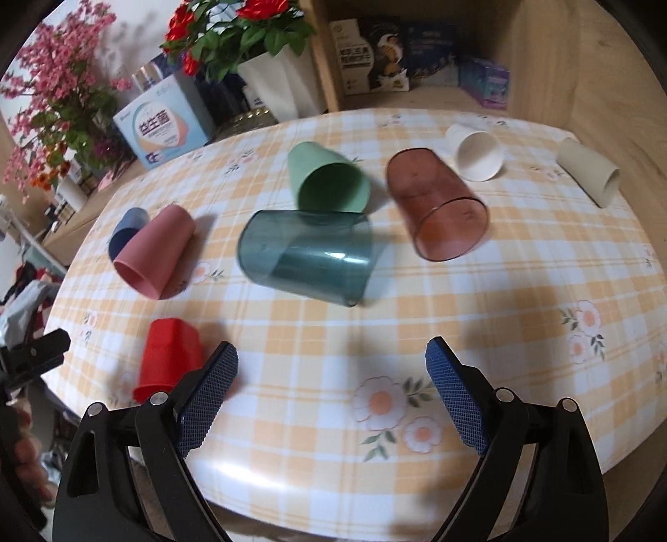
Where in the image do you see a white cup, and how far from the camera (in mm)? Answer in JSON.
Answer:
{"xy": [477, 156], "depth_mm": 251}

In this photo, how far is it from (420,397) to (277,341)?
0.388 feet

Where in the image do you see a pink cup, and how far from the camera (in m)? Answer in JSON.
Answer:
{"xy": [154, 252], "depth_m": 0.228}

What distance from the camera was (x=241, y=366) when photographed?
7.65 inches

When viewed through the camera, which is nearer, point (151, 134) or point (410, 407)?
point (410, 407)

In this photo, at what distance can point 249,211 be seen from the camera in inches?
11.90

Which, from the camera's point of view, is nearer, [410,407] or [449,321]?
[410,407]

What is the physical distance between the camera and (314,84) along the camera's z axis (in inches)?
16.04

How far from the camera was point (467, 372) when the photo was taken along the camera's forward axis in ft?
0.266

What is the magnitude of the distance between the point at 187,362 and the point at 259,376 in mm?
57

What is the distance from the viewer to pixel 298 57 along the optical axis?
342 mm

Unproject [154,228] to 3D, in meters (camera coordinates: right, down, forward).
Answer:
(-0.197, -0.055, 0.239)

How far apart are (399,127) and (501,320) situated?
334 mm

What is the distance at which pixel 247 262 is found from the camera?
0.189 meters

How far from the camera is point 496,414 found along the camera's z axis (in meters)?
0.061

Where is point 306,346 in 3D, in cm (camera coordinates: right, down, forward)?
(-1.7, 5.3, 19.4)

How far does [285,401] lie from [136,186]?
2.164ft

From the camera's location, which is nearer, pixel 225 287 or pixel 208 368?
pixel 208 368

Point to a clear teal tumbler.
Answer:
(307, 259)

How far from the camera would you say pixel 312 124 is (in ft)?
1.358

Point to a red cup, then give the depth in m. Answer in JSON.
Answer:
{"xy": [169, 359], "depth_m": 0.154}

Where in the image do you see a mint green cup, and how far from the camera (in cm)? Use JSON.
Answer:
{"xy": [327, 184], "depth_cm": 25.5}

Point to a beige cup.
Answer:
[588, 171]
